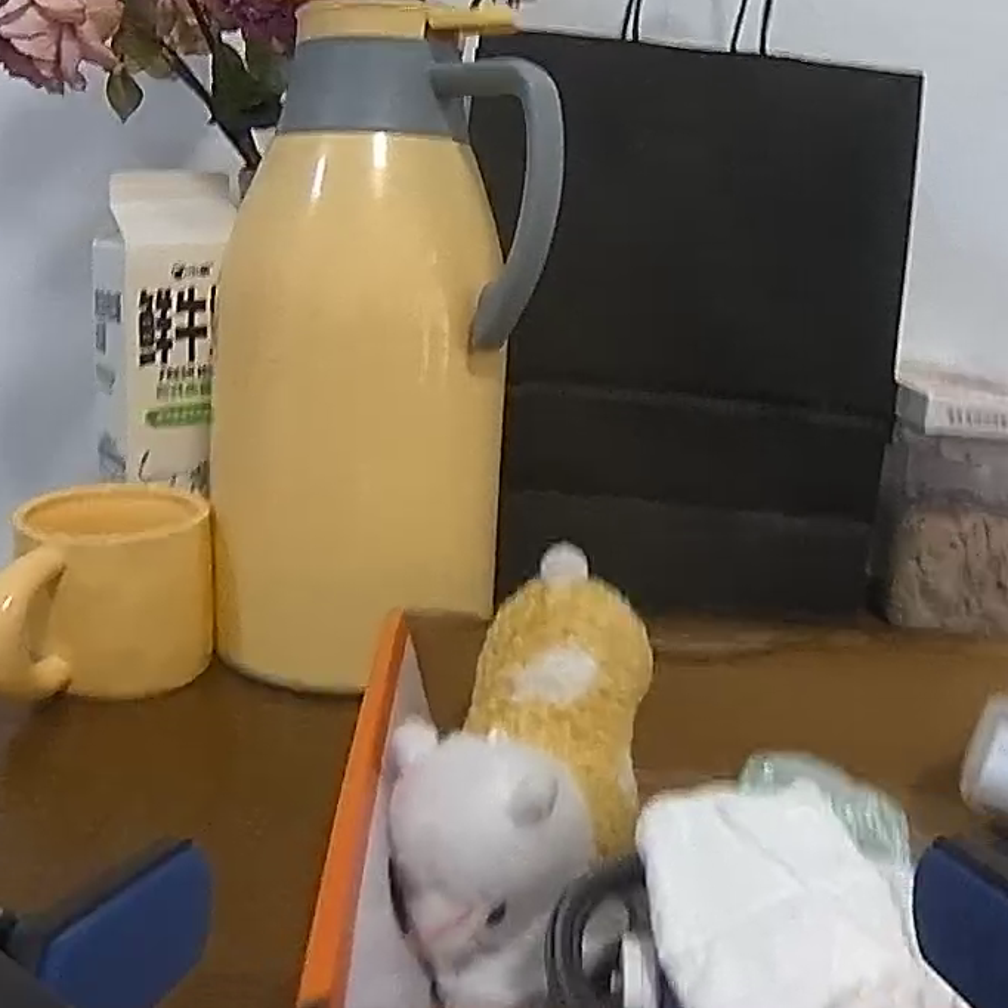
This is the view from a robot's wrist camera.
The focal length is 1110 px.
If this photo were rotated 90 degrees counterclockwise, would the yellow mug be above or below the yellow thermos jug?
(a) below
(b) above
a

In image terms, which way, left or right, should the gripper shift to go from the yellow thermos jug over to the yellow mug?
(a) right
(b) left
b

